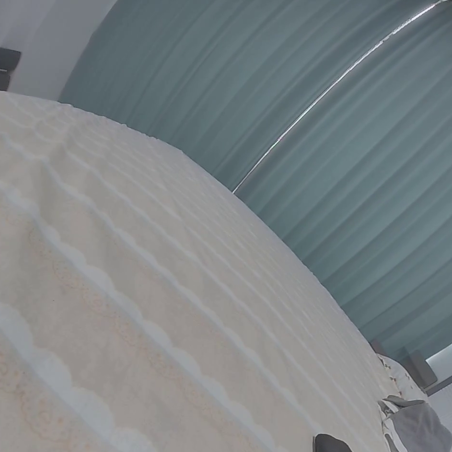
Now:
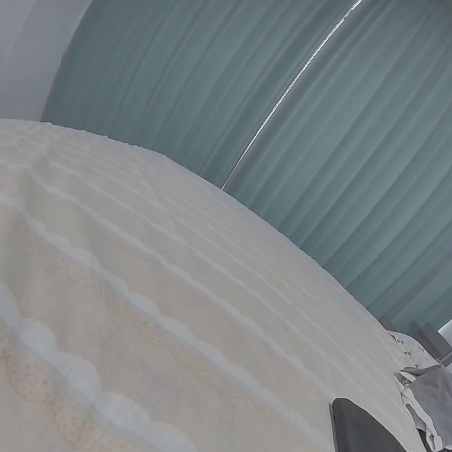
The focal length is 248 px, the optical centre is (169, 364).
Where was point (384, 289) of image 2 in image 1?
[379, 312]
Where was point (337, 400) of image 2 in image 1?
[320, 436]
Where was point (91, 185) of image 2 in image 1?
[108, 185]
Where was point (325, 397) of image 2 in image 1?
[311, 431]
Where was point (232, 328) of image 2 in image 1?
[235, 360]
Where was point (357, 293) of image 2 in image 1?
[353, 312]
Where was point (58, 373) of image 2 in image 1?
[73, 412]
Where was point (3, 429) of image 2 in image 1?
out of view
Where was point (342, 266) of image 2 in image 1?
[342, 284]
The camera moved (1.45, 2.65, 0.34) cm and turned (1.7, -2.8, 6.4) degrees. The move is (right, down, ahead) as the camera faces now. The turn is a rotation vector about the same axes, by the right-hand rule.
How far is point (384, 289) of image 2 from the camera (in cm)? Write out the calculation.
Match in image 1: (379, 312)
Lens distortion: too large to triangulate
Depth by eye ≈ 124.2 cm
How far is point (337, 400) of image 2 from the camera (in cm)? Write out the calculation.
Match in image 1: (320, 436)
Lens distortion: too large to triangulate
Depth by eye ≈ 21.3 cm
